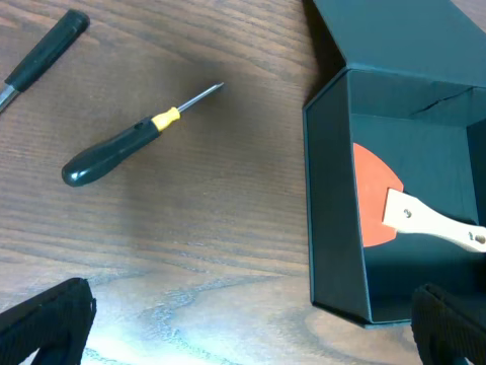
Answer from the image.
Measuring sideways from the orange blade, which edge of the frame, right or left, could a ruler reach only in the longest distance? left
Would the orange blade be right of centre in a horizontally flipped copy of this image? no
